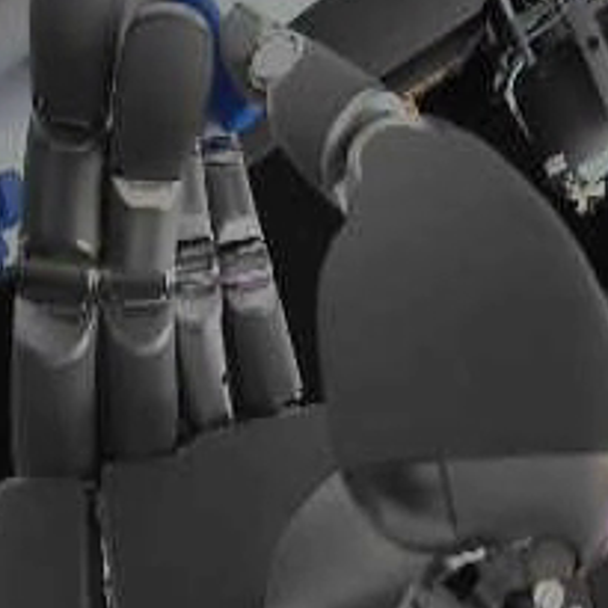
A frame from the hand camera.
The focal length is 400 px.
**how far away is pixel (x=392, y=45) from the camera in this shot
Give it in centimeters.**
40.8 cm.

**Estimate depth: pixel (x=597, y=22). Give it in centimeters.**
I'd say 81.7 cm.

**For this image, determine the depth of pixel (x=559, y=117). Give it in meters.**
Depth: 0.949 m.

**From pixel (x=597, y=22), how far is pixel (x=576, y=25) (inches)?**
That's roughly 4.5 in.

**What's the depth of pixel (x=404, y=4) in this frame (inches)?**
That's 10.8 in.

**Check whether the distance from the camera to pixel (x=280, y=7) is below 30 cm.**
yes

